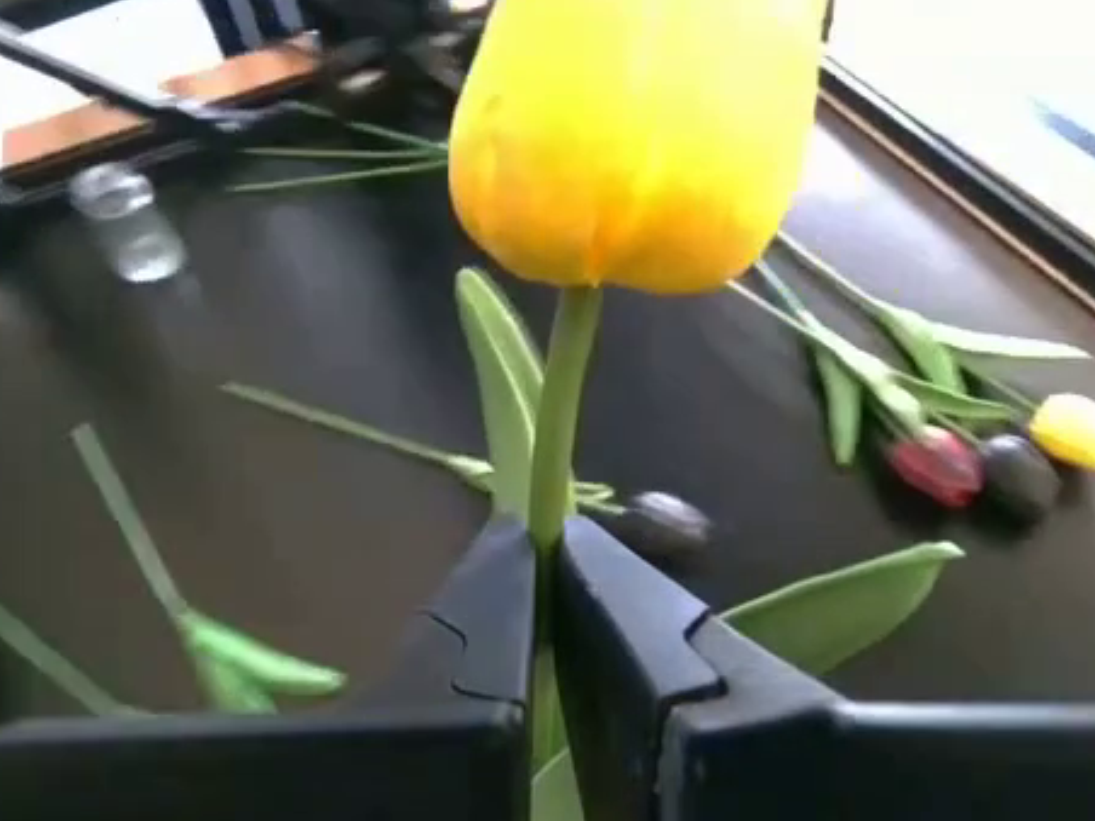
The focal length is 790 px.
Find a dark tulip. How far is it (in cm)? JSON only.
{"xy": [1018, 471], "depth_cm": 40.7}
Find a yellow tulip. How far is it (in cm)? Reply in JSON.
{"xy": [1084, 434], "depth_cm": 41.3}
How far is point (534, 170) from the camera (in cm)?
9.2
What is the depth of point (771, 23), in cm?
9.3
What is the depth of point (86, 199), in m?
0.59
